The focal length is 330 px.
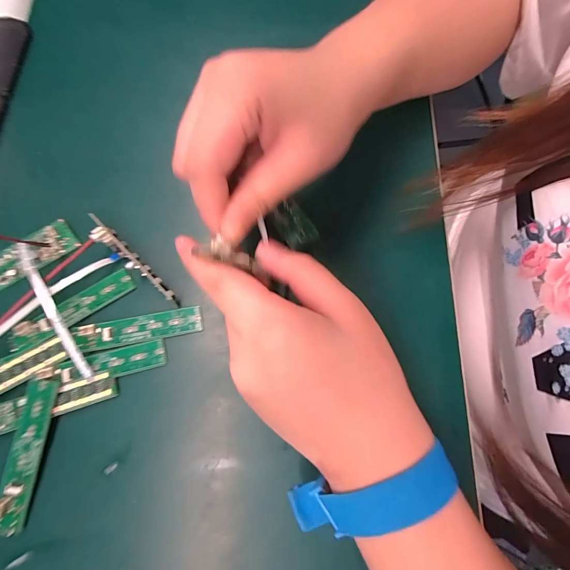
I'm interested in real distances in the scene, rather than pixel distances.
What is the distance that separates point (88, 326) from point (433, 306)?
0.229m

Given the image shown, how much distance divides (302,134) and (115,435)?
0.205m

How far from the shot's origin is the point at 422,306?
229mm

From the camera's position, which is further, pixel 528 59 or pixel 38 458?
pixel 528 59

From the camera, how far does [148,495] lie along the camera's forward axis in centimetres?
19.7

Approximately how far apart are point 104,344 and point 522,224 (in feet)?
0.854

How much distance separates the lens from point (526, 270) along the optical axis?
0.174m

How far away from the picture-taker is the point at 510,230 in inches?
7.45

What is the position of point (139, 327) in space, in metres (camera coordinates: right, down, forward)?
(-0.096, 0.028, 0.221)

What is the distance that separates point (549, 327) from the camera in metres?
0.159

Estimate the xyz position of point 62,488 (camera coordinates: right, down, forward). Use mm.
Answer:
(-132, 120, 197)

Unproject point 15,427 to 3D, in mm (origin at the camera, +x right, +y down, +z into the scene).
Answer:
(-163, 86, 201)

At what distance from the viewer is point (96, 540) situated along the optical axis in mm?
191

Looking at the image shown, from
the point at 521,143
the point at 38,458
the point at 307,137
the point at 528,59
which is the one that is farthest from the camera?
the point at 528,59

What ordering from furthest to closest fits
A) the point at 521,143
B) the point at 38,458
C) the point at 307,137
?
the point at 38,458, the point at 521,143, the point at 307,137

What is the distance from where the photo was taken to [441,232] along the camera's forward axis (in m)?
0.235

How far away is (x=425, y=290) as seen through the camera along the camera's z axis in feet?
0.759

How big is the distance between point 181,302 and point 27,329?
9.9cm

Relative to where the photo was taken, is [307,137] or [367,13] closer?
[307,137]

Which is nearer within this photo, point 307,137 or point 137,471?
point 307,137

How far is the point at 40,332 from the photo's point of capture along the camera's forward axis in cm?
21.7

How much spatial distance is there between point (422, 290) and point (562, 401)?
101 mm

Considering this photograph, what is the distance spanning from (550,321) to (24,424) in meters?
0.294
